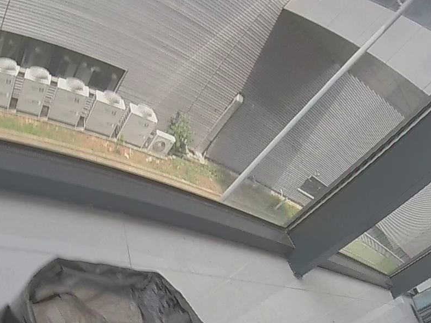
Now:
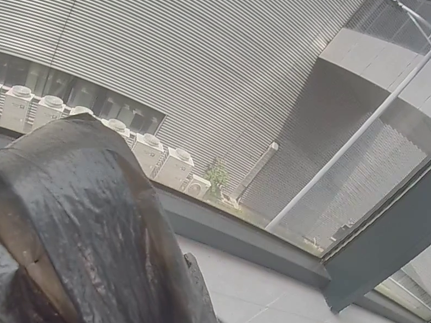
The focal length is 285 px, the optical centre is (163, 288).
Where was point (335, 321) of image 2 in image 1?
[298, 284]
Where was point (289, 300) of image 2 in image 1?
[254, 269]
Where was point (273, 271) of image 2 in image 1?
[238, 243]
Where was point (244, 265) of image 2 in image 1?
[212, 241]
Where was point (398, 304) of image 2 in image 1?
[360, 262]
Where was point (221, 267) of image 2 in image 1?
[189, 245]
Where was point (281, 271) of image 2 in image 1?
[245, 242]
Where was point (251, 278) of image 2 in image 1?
[218, 253]
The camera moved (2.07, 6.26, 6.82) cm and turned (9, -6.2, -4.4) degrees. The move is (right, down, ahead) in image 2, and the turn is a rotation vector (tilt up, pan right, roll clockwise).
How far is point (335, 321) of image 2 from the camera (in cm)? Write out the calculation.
Match in image 1: (298, 284)
Lens distortion: too large to triangulate
Depth ≈ 80.6 cm
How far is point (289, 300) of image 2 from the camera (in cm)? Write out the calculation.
Match in image 1: (254, 269)
Lens distortion: too large to triangulate
Depth ≈ 72.2 cm
